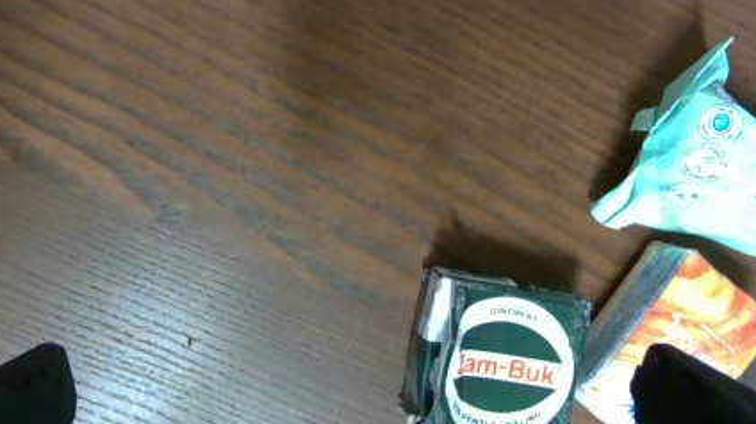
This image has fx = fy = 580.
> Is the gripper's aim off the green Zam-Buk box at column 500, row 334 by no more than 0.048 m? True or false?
false
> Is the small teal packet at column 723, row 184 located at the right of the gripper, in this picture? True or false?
true
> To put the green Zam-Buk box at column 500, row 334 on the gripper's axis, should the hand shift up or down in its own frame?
down
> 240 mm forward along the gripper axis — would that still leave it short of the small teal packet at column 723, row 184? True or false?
false
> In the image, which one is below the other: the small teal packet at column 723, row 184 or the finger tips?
the finger tips
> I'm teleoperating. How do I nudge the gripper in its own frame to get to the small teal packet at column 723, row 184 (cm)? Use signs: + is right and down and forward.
[13.9, 2.4, 11.9]
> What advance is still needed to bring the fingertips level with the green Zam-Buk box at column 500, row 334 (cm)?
9.8
